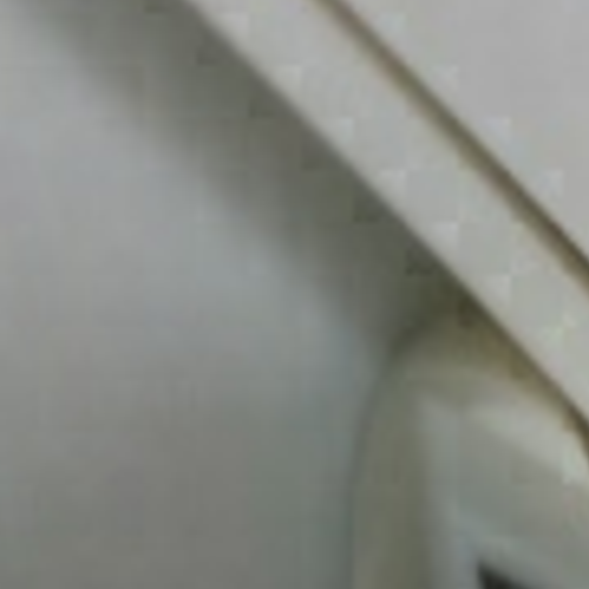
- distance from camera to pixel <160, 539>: 15 cm
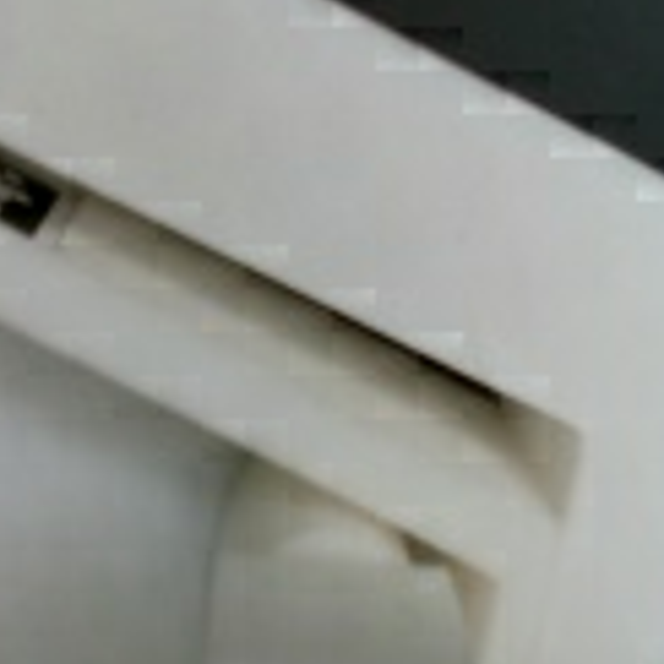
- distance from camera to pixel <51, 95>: 10 cm
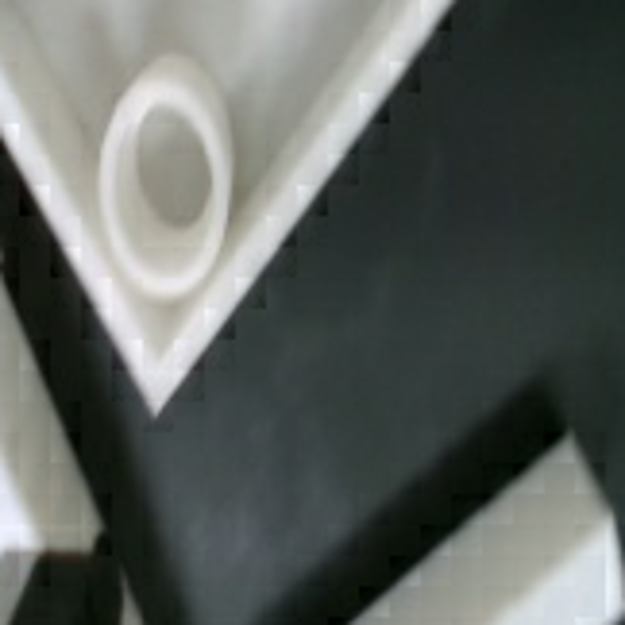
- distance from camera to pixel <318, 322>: 20 cm
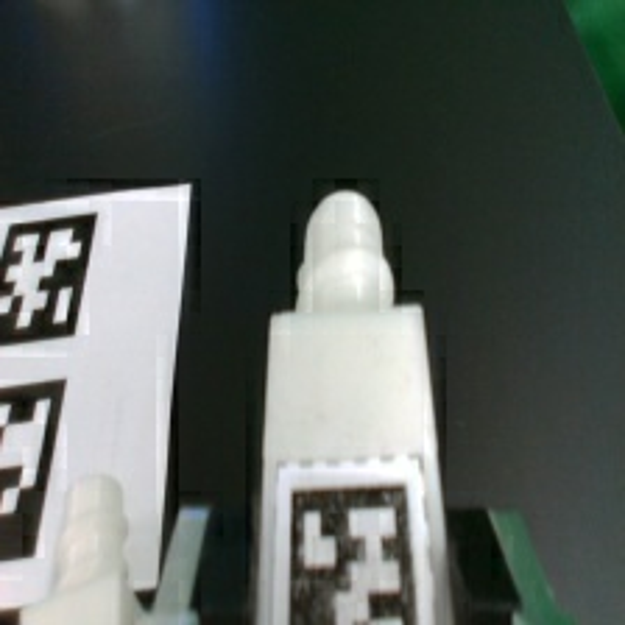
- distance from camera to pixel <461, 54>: 29 cm
